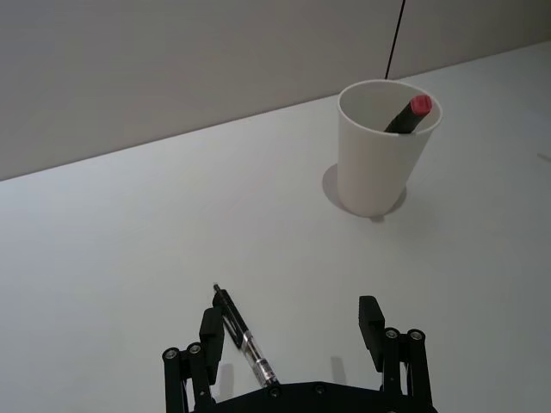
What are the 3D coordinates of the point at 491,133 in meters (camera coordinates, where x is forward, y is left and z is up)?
(0.447, -0.285, 0.090)

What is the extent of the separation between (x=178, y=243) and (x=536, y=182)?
0.406 metres

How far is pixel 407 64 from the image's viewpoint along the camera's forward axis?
0.536m

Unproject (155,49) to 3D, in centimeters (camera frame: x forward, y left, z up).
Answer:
(36.7, 13.2, 16.5)

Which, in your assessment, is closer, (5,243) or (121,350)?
(121,350)

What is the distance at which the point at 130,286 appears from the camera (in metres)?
0.288

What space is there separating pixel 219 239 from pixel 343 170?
0.439 ft

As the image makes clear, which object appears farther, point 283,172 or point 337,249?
point 283,172

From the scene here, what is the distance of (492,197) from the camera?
14.68 inches

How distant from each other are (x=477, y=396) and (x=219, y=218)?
0.843ft

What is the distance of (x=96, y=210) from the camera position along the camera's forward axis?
0.340 m

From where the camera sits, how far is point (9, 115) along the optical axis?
0.348 metres

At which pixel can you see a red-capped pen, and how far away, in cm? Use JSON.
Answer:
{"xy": [411, 114], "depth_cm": 23.5}

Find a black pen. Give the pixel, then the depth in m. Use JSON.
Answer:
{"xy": [245, 349], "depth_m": 0.255}

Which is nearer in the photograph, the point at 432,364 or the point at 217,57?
the point at 432,364

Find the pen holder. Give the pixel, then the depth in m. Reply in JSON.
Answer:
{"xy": [383, 146], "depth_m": 0.266}

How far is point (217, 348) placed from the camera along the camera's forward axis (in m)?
0.163

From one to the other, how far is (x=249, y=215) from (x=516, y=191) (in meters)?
0.304

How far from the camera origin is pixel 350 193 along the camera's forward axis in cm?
33.2

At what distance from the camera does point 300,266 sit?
309 millimetres
